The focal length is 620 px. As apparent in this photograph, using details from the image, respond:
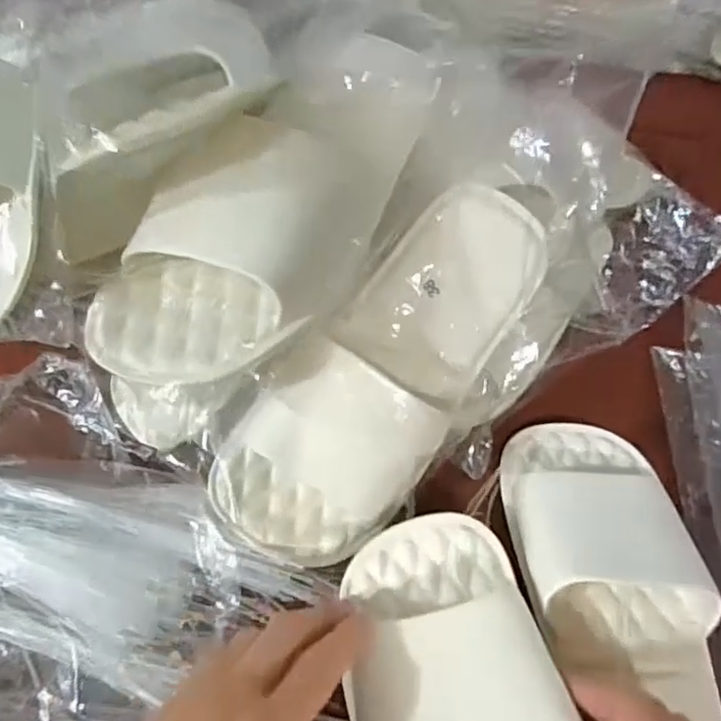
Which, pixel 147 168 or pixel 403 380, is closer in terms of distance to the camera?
pixel 147 168

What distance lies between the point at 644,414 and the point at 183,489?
0.980 ft

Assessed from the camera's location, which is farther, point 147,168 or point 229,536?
point 229,536

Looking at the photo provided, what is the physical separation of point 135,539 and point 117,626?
4.3 cm

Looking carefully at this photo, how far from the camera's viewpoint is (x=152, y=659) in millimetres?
306

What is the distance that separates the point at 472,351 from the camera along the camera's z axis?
36.3 centimetres

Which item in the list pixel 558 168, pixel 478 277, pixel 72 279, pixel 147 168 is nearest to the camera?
pixel 147 168

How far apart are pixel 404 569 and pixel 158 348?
17.0 cm

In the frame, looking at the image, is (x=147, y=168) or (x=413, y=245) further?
(x=413, y=245)

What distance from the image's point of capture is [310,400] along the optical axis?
32.9 cm

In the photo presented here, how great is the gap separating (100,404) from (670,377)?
14.84 inches

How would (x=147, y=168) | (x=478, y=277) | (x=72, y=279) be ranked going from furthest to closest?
(x=478, y=277), (x=72, y=279), (x=147, y=168)

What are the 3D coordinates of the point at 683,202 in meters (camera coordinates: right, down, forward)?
(0.283, -0.139, 0.544)

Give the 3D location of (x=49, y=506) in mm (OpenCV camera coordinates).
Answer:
(-170, 80, 339)

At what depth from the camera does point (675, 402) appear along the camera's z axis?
41.2 centimetres

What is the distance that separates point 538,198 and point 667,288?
0.589 feet

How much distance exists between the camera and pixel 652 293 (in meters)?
0.477

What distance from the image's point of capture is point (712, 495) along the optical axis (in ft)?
1.230

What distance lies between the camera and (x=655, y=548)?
34.2 centimetres

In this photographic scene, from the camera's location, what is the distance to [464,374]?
1.201 ft

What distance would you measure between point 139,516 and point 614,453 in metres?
0.286

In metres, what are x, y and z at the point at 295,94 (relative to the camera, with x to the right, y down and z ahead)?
(-0.036, -0.147, 0.343)

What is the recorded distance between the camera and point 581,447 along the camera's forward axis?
1.291 feet
